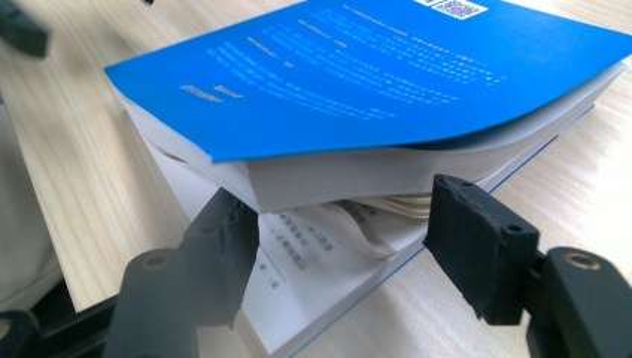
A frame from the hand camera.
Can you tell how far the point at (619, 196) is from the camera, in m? 0.167
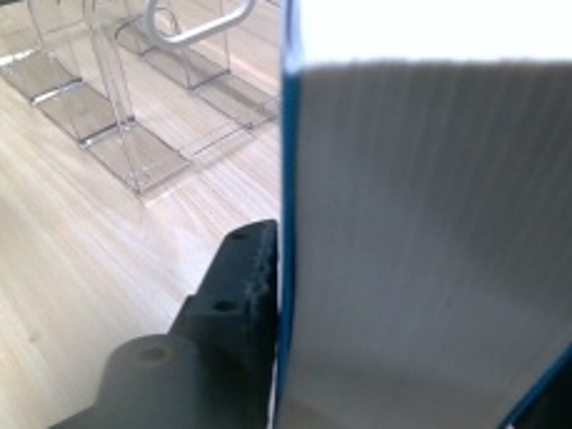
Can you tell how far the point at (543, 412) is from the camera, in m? 0.078
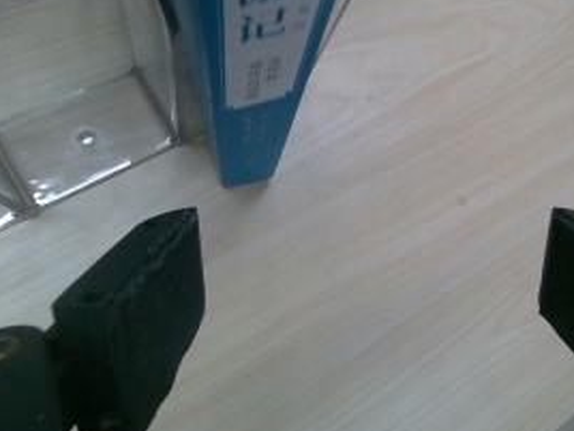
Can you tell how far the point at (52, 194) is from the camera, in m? 0.235
